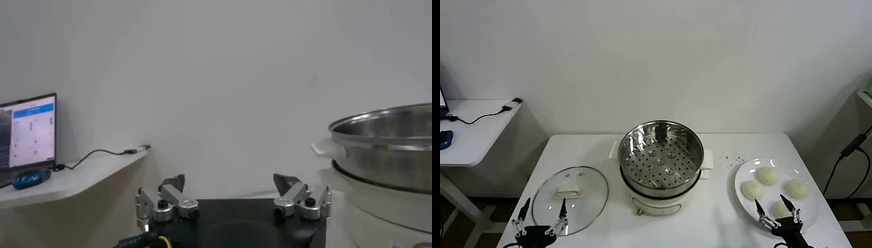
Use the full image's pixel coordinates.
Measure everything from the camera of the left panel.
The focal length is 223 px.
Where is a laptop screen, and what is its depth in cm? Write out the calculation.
Position in the image: (29, 131)
Edges: (28, 98), (28, 165)
Size in pixels = 165 − 98 = 67 px
Real size ≈ 23.1 cm
Distance = focal length × real size / size in pixels = 223 × 23.1 / 67 = 76.9 cm
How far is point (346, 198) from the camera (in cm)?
39.9
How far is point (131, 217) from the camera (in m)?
0.773
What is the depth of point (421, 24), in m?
0.587
